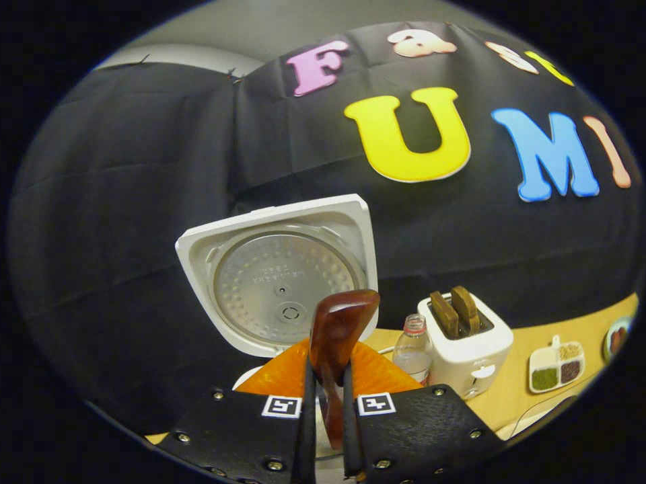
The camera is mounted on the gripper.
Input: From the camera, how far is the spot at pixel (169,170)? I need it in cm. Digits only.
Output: 72.9
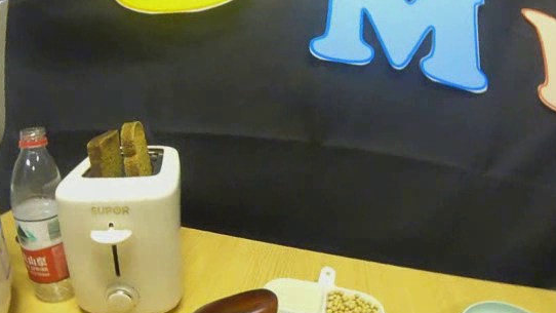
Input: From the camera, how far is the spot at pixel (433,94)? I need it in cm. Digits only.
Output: 53.3
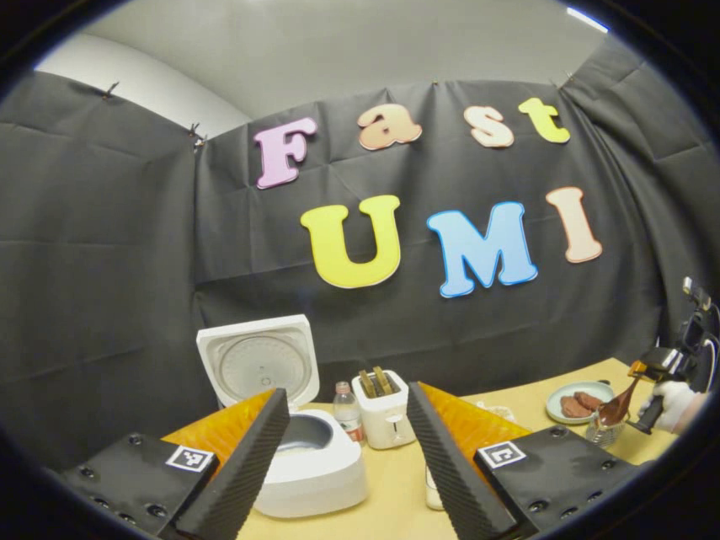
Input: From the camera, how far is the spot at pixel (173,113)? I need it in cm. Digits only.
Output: 139.4
